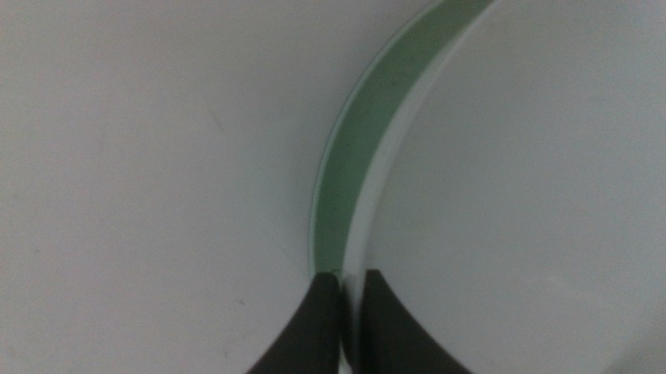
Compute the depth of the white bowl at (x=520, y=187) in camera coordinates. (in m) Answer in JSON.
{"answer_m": 0.149}
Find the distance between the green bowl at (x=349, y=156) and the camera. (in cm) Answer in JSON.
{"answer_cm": 16.7}
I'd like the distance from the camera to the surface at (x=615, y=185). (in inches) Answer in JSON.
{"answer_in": 6.1}
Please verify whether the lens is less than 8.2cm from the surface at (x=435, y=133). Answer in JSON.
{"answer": false}
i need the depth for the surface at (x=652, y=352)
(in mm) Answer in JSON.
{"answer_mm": 175}
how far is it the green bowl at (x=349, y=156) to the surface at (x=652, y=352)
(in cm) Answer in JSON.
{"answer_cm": 13.5}
